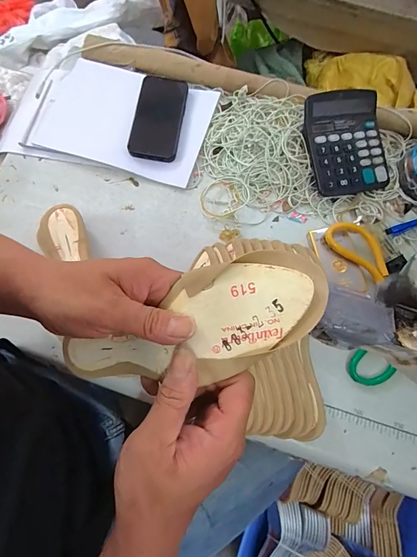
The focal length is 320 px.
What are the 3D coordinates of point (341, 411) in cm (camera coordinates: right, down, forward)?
(16.6, 16.6, 40.0)

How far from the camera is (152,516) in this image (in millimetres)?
200

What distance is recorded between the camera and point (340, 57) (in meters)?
0.855

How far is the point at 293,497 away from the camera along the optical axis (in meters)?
0.863

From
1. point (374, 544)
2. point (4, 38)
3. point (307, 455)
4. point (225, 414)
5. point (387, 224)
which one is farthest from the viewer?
point (374, 544)

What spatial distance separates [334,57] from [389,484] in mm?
978

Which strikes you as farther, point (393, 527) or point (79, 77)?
point (393, 527)

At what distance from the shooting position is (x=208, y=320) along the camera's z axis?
0.232 m

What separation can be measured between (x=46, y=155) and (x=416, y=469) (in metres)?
0.670

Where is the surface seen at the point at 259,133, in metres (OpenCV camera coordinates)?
(0.078, -0.222, 0.490)

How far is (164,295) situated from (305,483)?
900 mm

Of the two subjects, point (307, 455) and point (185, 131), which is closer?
point (307, 455)

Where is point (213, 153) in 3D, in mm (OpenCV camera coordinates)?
(8, -196, 500)

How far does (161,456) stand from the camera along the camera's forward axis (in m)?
0.202

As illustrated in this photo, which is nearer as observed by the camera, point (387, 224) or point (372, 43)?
point (387, 224)

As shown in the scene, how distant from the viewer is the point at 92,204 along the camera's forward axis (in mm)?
485

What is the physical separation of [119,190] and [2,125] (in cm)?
24.3

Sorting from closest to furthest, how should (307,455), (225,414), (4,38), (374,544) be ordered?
(225,414) → (307,455) → (4,38) → (374,544)

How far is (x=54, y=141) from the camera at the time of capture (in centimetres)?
50.7

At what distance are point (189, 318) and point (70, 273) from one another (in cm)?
9.0

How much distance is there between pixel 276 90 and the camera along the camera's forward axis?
1.677 ft

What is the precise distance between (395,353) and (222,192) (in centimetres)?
32.2

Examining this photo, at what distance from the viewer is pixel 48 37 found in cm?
75.6
